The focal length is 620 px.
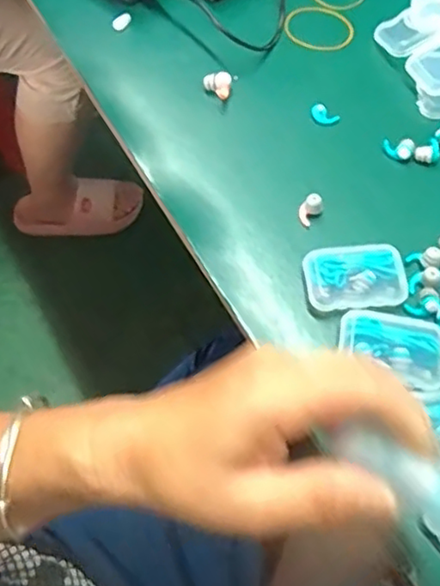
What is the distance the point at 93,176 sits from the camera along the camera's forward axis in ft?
3.58

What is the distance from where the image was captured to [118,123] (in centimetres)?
40.8

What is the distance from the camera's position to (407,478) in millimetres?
252

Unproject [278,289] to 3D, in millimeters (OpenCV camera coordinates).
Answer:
(34, -3, 373)

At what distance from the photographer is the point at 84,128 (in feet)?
3.08

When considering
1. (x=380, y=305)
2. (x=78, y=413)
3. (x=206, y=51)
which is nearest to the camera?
(x=78, y=413)

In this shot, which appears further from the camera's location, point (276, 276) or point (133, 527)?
point (133, 527)

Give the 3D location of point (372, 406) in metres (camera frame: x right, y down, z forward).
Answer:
(0.058, 0.042, 0.249)

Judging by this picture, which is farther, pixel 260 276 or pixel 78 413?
pixel 260 276

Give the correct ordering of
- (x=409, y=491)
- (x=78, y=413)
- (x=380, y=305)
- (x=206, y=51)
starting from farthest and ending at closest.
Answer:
(x=206, y=51), (x=380, y=305), (x=78, y=413), (x=409, y=491)

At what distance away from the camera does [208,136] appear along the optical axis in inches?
16.40

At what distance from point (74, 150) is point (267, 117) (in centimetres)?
64.2

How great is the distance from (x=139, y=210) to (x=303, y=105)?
30.91 inches

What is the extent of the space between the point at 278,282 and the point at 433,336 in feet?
0.29

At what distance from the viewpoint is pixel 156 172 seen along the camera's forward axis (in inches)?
15.77

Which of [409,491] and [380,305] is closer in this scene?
[409,491]

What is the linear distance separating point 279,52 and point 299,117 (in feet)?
0.20

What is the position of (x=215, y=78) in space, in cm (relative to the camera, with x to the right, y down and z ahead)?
(-0.3, -14.8, 41.2)

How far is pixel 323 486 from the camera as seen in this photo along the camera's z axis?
0.815ft

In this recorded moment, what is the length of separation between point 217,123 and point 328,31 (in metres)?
0.12

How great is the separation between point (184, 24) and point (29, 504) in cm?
34.2

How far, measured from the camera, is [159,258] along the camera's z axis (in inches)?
46.66

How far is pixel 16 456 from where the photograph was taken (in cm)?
28.6
